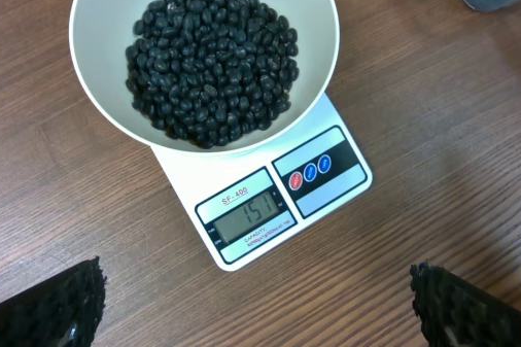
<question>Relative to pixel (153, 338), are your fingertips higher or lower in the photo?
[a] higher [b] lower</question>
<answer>a</answer>
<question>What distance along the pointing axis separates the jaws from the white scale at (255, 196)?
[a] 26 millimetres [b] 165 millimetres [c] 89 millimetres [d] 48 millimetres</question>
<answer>b</answer>
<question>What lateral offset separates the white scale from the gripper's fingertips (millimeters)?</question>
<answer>Left 8 millimetres</answer>
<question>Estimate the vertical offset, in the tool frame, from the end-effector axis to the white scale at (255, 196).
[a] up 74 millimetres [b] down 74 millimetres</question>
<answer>b</answer>
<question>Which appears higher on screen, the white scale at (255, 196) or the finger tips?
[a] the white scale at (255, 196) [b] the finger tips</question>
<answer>a</answer>
